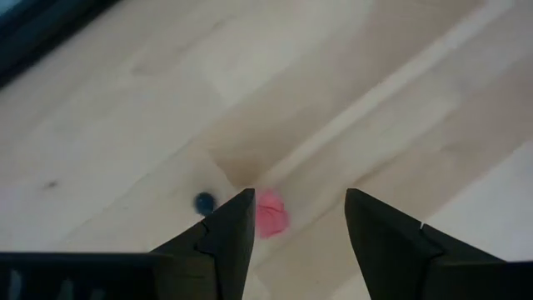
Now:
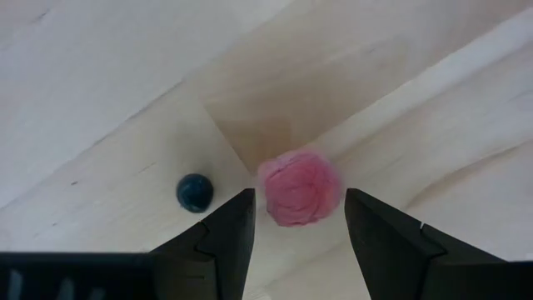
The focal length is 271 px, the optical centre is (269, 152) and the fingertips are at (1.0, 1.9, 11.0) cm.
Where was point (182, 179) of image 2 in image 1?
[196, 196]
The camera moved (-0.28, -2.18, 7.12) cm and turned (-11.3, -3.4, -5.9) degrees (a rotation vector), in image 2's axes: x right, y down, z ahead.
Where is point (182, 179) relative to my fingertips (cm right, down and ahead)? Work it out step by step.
Same point in image 1: (196, 196)
Lens distortion: small
Without the rotation = (196, 196) rotated by (11.3, 3.4, 5.9) degrees = (212, 135)
Parallax in y = 135 - 179 = -44 px
Pixels from centre = 135 - 152 = -17 px
Depth = (focal length * move down - pixels from centre * move ahead) / parallax = (271 * (-2.18) - (-17) * 7.12) / (-44) = (-590.78 - (-121.04)) / (-44) = -469.74 / (-44) = 10.7 cm
Right of the camera = (x - centre x) * depth / focal length = (182 - 269) * 10.7 / 271 = -3.4 cm
Down from the camera = (y - centre y) * depth / focal length = (179 - 152) * 10.7 / 271 = 1.1 cm
From the fingertips = (right, down, depth) - fingertips = (-3.4, 1.1, 10.7) - (1.0, 1.9, 11.0) = (-4.4, -0.8, -0.3) cm
Between the fingers? maybe
